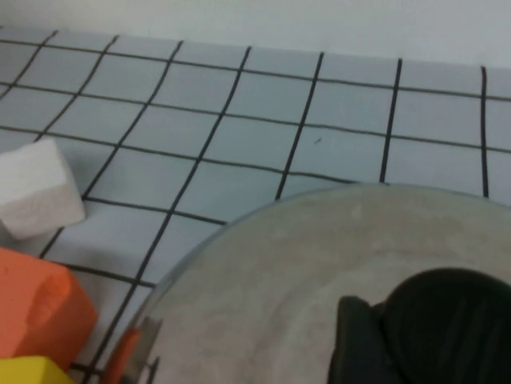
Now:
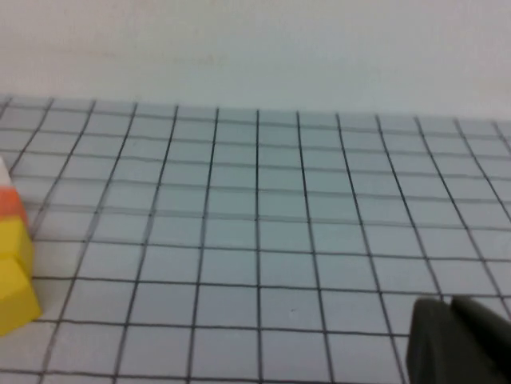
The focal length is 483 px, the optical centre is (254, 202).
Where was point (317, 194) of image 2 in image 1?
out of view
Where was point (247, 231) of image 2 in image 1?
out of view
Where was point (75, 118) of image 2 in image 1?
[207, 84]
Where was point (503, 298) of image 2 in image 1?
out of view
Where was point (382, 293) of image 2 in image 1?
out of view
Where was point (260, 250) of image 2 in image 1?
out of view
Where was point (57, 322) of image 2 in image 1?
out of view
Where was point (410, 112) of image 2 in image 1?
out of view
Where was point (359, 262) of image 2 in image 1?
out of view
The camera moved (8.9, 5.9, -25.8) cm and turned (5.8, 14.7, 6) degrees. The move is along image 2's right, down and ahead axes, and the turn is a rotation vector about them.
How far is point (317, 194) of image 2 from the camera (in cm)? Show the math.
Same point in image 1: out of view, so can't triangulate
Depth by eye ≈ 50.0 cm
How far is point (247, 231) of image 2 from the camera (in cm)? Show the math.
Same point in image 1: out of view, so can't triangulate
Depth by eye ≈ 45.1 cm
